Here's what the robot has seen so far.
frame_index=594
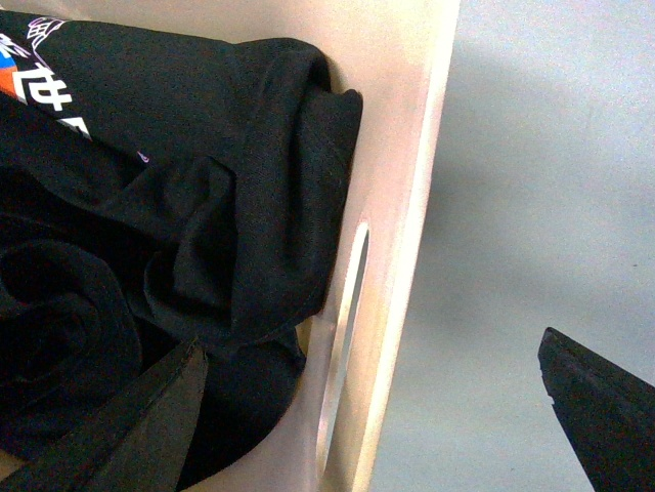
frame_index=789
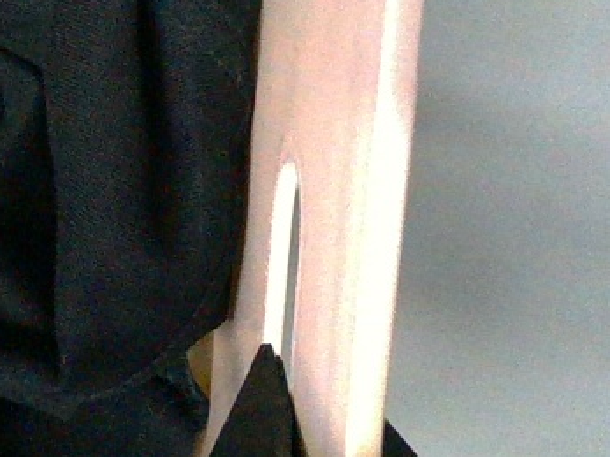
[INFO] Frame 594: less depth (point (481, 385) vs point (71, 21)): point (71, 21)
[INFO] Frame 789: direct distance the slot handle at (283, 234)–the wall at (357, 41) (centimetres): 4.6
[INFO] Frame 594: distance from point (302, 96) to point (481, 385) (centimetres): 24.3
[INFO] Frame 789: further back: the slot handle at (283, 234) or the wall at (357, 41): slot handle
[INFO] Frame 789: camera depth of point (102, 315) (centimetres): 13.1
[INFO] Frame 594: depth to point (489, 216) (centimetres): 27.7
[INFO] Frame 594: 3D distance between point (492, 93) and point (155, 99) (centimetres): 20.6
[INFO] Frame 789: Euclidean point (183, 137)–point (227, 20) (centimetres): 2.5
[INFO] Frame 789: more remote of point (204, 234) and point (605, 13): point (605, 13)
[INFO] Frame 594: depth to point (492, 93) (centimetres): 26.4
